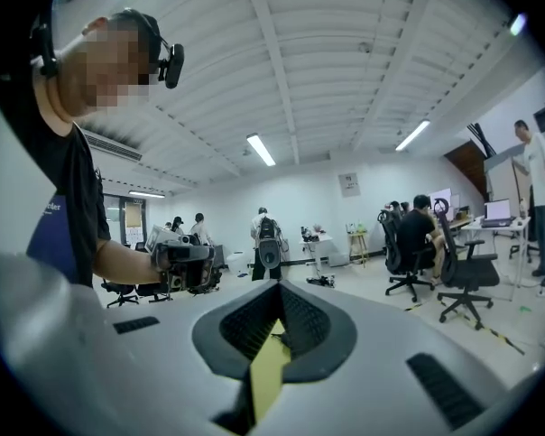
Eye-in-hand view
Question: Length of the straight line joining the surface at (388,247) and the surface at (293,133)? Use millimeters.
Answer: 2369 millimeters

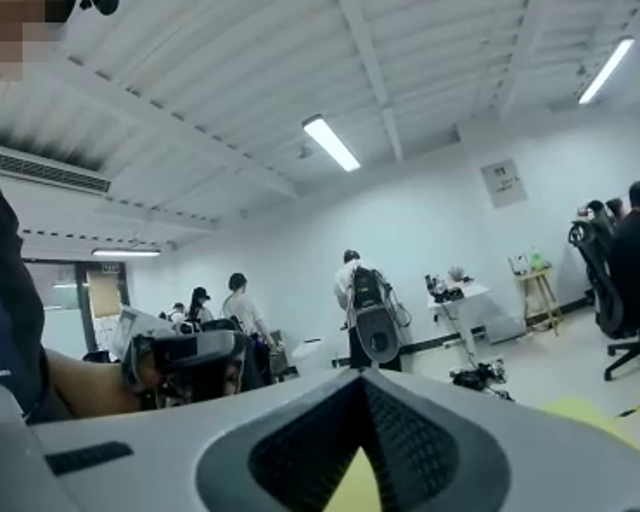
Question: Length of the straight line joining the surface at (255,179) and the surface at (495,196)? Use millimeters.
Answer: 3118 millimeters

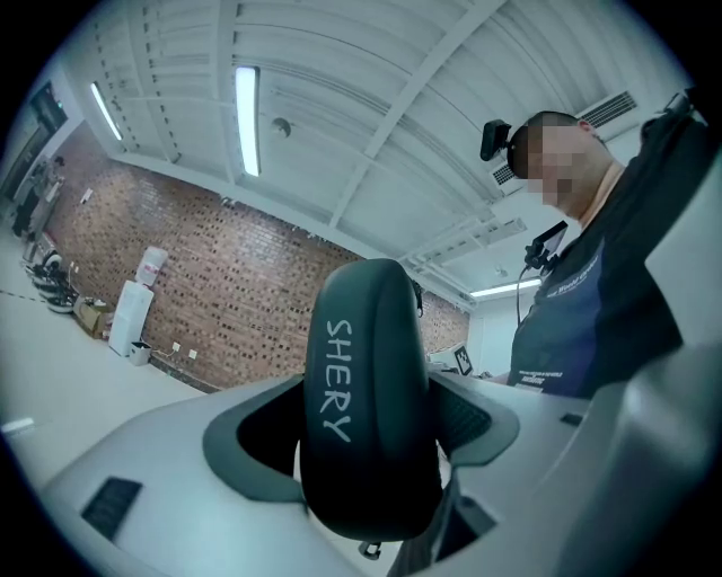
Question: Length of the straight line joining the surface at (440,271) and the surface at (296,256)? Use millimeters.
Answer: 2250 millimeters

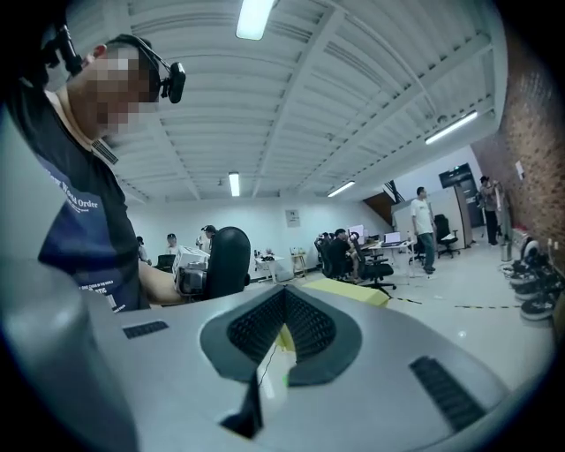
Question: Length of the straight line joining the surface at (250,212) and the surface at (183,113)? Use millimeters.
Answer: 3159 millimeters

